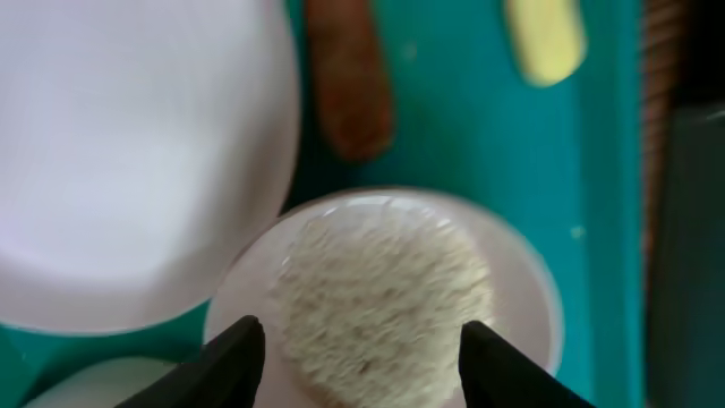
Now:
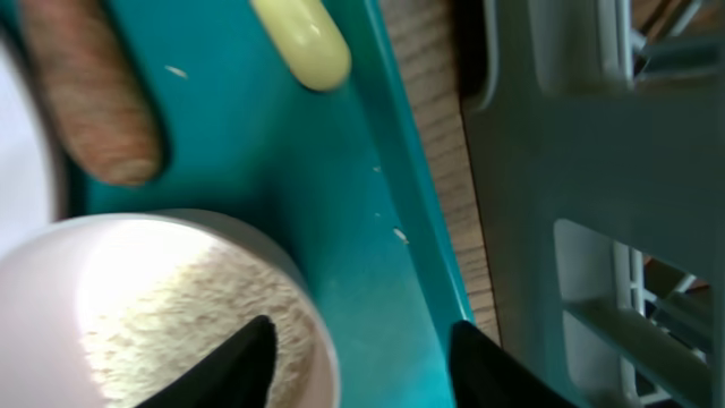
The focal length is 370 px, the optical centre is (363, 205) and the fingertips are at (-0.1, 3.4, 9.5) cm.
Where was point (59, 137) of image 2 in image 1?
[314, 114]
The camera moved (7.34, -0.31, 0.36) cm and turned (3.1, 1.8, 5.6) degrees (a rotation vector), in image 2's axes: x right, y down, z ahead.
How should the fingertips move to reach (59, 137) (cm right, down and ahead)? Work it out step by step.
Match in image 1: (314, 114)
Lens distortion: small
With the camera's turn undone = (314, 114) rotated by (-3.1, -1.8, -5.6) degrees = (295, 140)
Parallax in x = 295 - 59 = 236 px
Pixels from centre = 295 - 363 = -68 px
Depth = (focal length * move right - pixels from centre * move ahead) / parallax = (370 * 7.34 - (-68) * 0.36) / 236 = (2715.8 - (-24.48)) / 236 = 2740.28 / 236 = 11.6 cm
Right of the camera: about -9.7 cm
Down from the camera: about -2.2 cm
Offset = (right, down, depth) - fingertips = (-9.7, -2.2, 11.6) - (-0.1, 3.4, 9.5) = (-9.6, -5.6, 2.1) cm
Would the fingertips close on that exact spot? no
